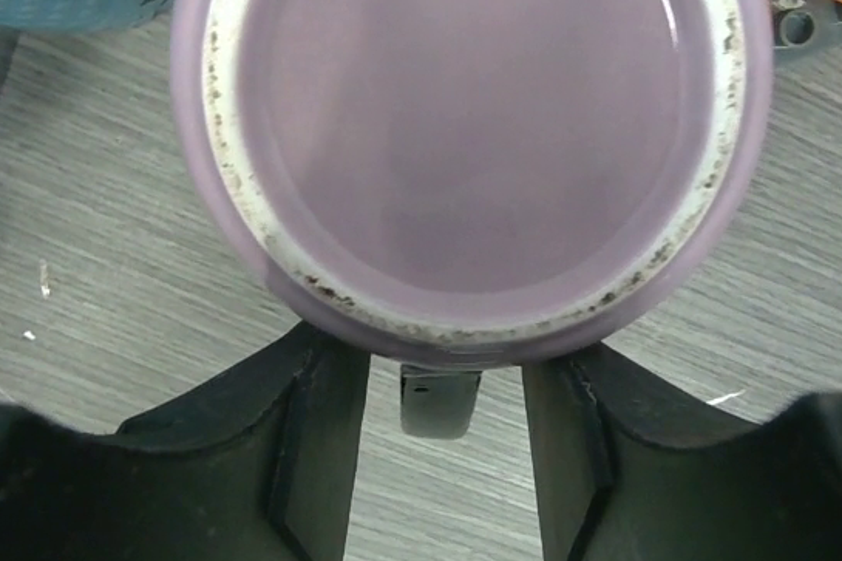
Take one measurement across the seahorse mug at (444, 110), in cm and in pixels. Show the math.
Real size ≈ 7.7 cm
Edge pixels: (175, 110), (767, 110)
Size in the image = 767 - 175 = 592 px
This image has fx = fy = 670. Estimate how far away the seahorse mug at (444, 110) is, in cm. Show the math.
Depth = focal length × real size / size in the image = 670 × 7.7 / 592 = 8.7 cm
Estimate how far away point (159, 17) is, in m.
0.164
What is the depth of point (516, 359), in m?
0.094
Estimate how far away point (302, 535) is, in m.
0.082
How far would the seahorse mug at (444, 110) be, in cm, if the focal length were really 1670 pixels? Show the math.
Depth = focal length × real size / size in the image = 1670 × 7.7 / 592 = 21.7 cm
